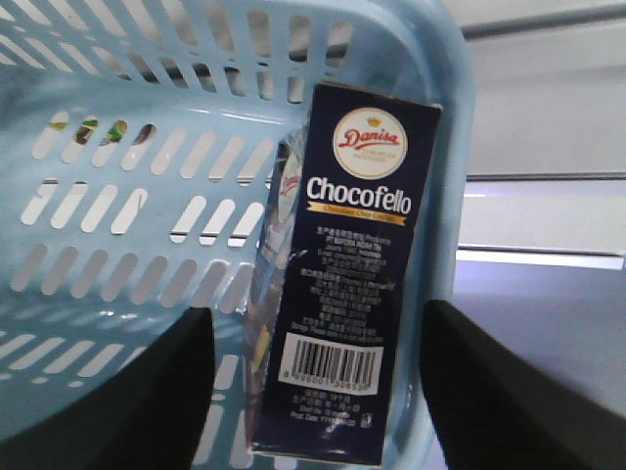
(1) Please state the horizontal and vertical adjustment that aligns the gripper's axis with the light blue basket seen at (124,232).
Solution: Left by 115 millimeters, down by 43 millimeters.
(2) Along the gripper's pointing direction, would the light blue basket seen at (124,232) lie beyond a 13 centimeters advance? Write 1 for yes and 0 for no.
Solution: 1
